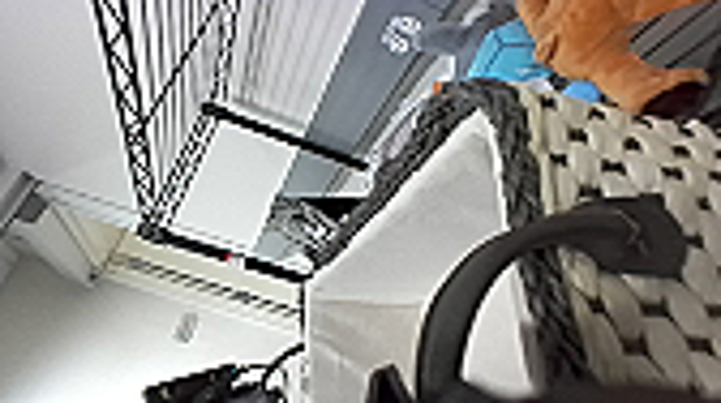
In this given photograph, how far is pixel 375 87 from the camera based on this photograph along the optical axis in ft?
2.382

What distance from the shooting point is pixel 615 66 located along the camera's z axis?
1.014ft

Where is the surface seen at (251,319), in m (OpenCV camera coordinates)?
(-0.749, 0.869, 2.832)

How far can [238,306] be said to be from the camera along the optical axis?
9.233ft

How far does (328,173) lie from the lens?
3.224ft

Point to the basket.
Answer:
[607, 139]

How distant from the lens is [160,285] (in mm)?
2556

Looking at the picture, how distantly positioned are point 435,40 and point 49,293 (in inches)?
116.65

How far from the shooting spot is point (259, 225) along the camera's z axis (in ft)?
4.617

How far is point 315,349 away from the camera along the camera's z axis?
0.415 meters

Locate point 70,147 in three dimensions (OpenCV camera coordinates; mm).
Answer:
(-905, -184, 1207)

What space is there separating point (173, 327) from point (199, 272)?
427 mm

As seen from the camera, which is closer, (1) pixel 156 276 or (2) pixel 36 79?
(2) pixel 36 79

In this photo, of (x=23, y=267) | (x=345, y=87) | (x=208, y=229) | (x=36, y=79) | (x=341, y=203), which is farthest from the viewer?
(x=23, y=267)

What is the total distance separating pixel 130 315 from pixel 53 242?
92.2cm

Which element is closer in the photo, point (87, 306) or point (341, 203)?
point (341, 203)

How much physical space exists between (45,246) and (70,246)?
17.9cm

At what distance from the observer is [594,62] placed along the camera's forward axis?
0.320 meters
